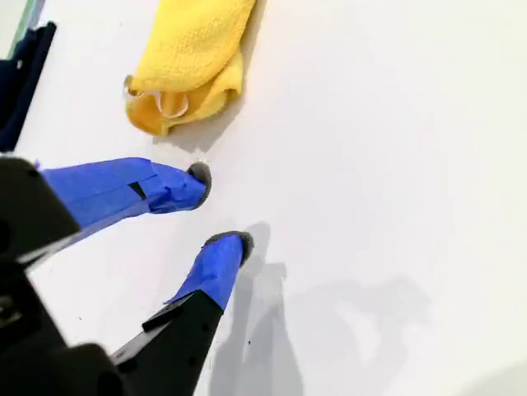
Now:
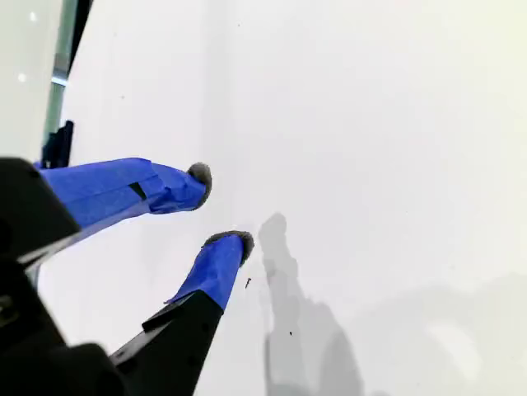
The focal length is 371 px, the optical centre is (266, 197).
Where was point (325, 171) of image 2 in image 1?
[319, 200]
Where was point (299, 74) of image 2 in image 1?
[318, 94]
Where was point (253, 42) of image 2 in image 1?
[279, 39]
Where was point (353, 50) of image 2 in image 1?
[377, 95]
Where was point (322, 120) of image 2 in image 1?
[329, 150]
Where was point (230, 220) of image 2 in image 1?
[213, 210]
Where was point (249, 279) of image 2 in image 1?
hidden
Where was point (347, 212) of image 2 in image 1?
[330, 247]
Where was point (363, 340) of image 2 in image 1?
[314, 366]
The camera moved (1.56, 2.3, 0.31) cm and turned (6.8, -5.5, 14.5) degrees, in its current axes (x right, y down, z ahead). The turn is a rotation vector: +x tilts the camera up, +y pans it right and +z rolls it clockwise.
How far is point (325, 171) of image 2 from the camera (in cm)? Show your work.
Same point in image 1: (319, 200)
Lens distortion: small
With the camera's turn undone = (319, 200) rotated by (-6.8, 5.5, -14.5) degrees = (361, 226)
Disparity in y = 226 − 171 = 55 px
Pixels from centre = 226 − 197 = 29 px
Depth = (focal length × move down − pixels from centre × move ahead) / disparity = (371 × 2.3 − 29 × 0.31) / 55 = (853.3 − 8.99) / 55 = 844.31 / 55 = 15.4 cm
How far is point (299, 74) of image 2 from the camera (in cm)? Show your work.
Same point in image 1: (318, 94)
Lens distortion: small
With the camera's turn undone = (318, 94) rotated by (-6.8, 5.5, -14.5) degrees = (331, 125)
Disparity in y = 125 − 74 = 51 px
Pixels from centre = 125 − 197 = -72 px
Depth = (focal length × move down − pixels from centre × move ahead) / disparity = (371 × 2.3 − (-72) × 0.31) / 51 = (853.3 − (-22.32)) / 51 = 875.62 / 51 = 17.2 cm
